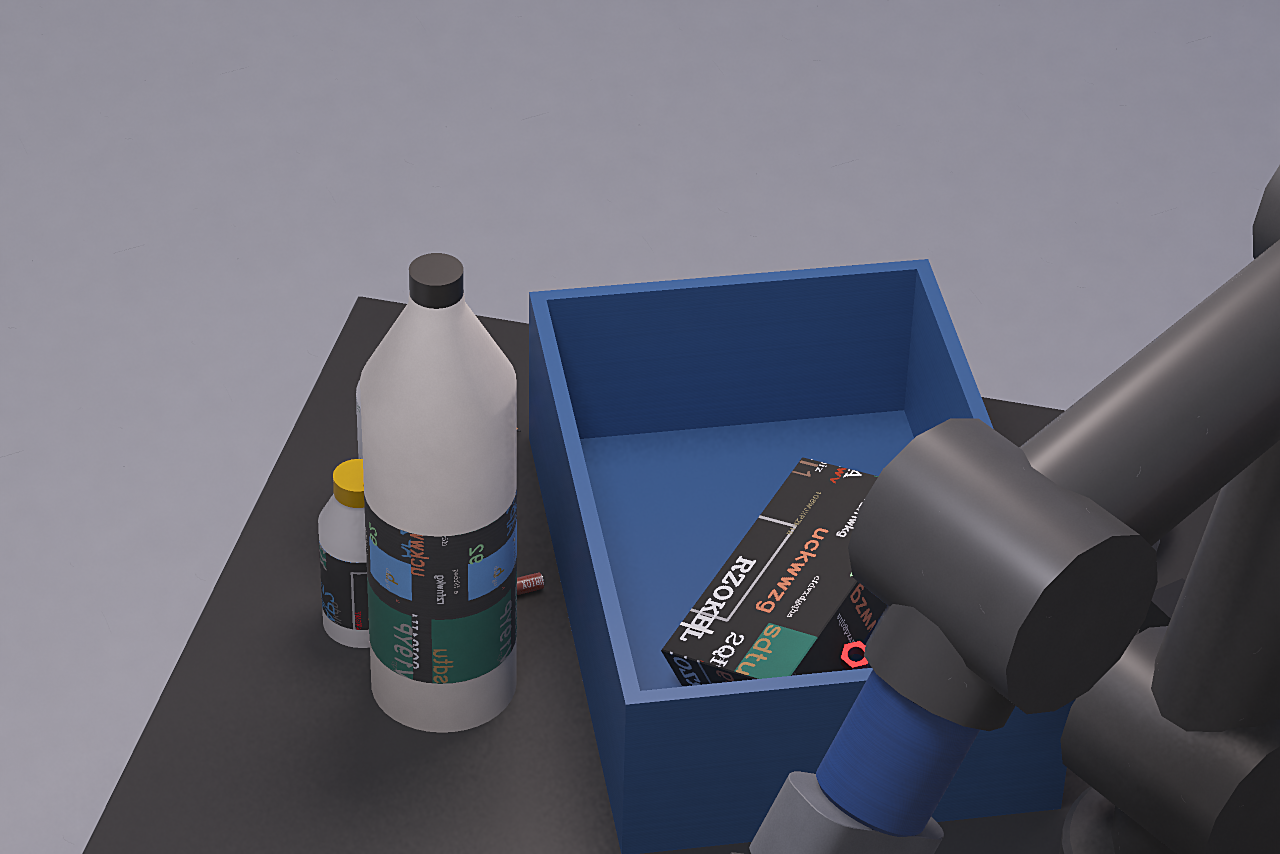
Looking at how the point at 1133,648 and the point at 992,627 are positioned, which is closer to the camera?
the point at 992,627

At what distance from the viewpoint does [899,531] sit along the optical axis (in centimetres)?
163.8

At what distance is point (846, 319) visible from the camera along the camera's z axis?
2.244 m

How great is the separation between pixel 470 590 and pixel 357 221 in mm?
1527

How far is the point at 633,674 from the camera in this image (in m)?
1.929

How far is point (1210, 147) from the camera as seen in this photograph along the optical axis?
361.4 centimetres

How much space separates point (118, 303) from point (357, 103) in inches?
16.16

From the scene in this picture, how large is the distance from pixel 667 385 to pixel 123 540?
3.213 ft

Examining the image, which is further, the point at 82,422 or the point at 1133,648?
the point at 82,422

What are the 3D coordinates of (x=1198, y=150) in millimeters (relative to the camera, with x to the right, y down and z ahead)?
(582, -288, 3609)

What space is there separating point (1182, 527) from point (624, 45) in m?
1.633

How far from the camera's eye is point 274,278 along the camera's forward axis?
11.165 feet

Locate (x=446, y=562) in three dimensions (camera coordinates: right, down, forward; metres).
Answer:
(-0.110, 0.077, 1.975)

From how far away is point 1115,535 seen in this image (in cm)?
160.4

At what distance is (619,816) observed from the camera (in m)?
1.981

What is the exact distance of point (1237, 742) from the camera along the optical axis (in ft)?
6.077
